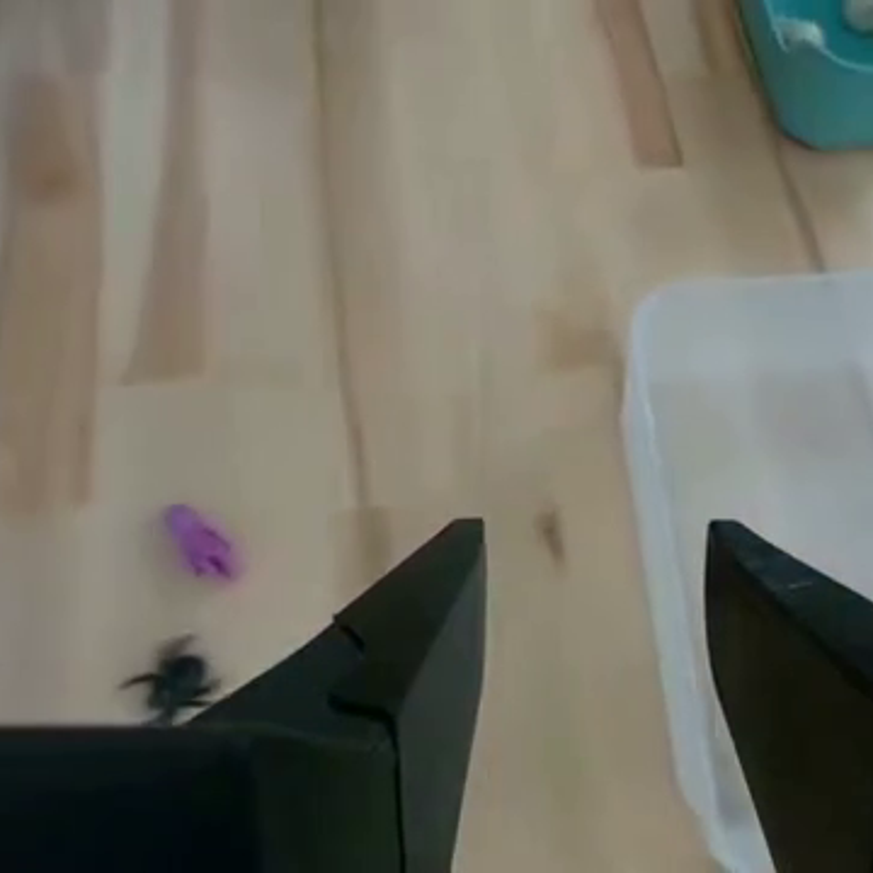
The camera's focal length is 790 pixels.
<question>Vertical offset of the black spider at (183, 682) w.r.t. gripper axis, end-effector frame.
[A] down 12 cm [B] up 12 cm</question>
<answer>[A] down 12 cm</answer>
<question>Do I correct left or right to get aligned with the black spider at (183, 682)?
[A] left [B] right</question>
<answer>[A] left</answer>
<question>gripper pushed 20 cm where it points... still short of the black spider at (183, 682)?
[A] Yes [B] No</question>
<answer>[B] No</answer>
